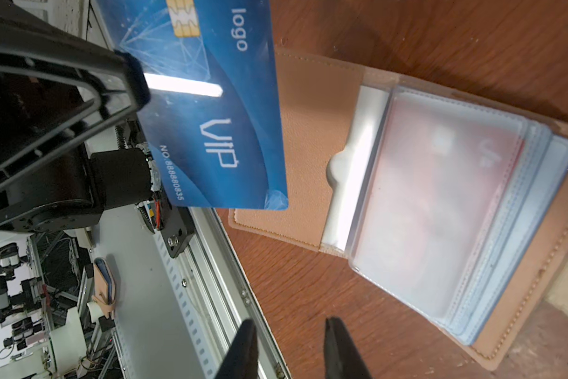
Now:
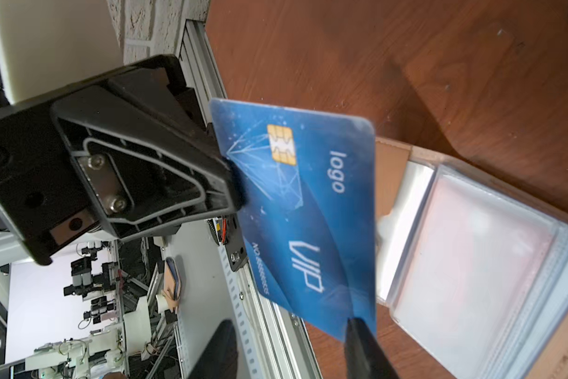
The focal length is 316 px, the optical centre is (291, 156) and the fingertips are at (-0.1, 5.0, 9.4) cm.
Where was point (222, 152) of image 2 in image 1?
[114, 46]
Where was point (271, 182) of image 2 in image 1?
[175, 63]
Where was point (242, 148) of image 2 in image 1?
[139, 33]
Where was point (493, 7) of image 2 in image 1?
out of view
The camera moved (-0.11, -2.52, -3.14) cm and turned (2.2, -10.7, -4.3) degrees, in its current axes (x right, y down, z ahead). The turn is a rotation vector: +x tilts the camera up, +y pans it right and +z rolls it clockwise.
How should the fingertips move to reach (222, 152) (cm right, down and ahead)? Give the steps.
In image 1: (114, 46)
Lens distortion: small
Corrected for the turn = (114, 46) rotated by (-2.2, 10.7, 4.3) degrees = (194, 58)
Disparity in y = 58 - 152 = -94 px
Pixels from centre = 58 - 156 = -98 px
Depth = (focal length * move down - pixels from centre * move ahead) / disparity = (316 * (-2.52) - (-98) * (-3.14)) / (-94) = (-796.32 - 307.72) / (-94) = -1104.04 / (-94) = 11.7 cm
Right of the camera = (x - centre x) * depth / focal length = (222 - 291) * 11.7 / 316 = -2.6 cm
Down from the camera = (y - centre y) * depth / focal length = (152 - 156) * 11.7 / 316 = -0.1 cm
From the fingertips = (right, down, depth) - fingertips = (-2.6, -0.1, 11.7) - (-0.1, 5.0, 9.4) = (-2.5, -5.1, 2.3) cm
Between the fingers? no
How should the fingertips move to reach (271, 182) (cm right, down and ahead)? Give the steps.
In image 1: (175, 63)
Lens distortion: small
Corrected for the turn = (175, 63) rotated by (-2.2, 10.7, 4.3) degrees = (245, 74)
Disparity in y = 74 - 182 = -108 px
Pixels from centre = 74 - 156 = -82 px
Depth = (focal length * move down - pixels from centre * move ahead) / disparity = (316 * (-2.52) - (-82) * (-3.14)) / (-108) = (-796.32 - 257.48) / (-108) = -1053.8 / (-108) = 9.8 cm
Right of the camera = (x - centre x) * depth / focal length = (271 - 291) * 9.8 / 316 = -0.6 cm
Down from the camera = (y - centre y) * depth / focal length = (182 - 156) * 9.8 / 316 = 0.8 cm
From the fingertips = (right, down, depth) - fingertips = (-0.6, 0.8, 9.8) - (-0.1, 5.0, 9.4) = (-0.5, -4.2, 0.4) cm
Between the fingers? no
